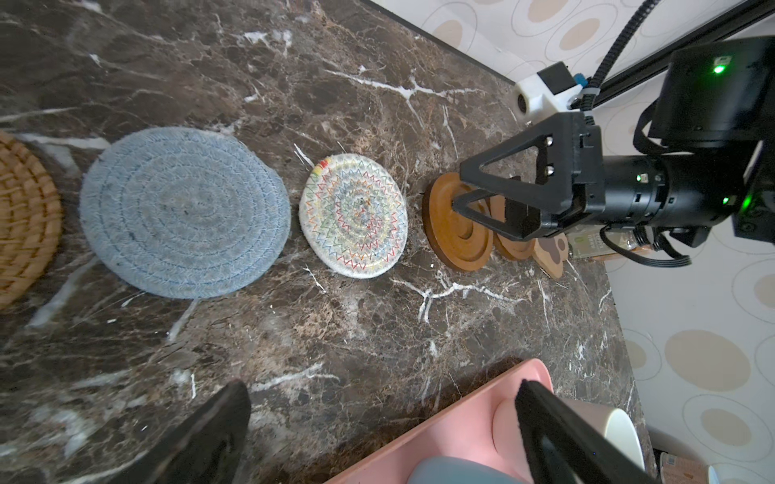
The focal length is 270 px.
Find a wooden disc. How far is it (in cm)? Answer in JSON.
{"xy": [461, 240], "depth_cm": 30.7}
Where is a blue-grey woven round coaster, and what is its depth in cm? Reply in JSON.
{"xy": [187, 205], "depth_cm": 16.7}
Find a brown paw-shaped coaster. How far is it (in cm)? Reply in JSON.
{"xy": [547, 251], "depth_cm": 42.3}
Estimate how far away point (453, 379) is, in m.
0.270
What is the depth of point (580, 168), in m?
0.196
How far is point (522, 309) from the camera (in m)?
0.364
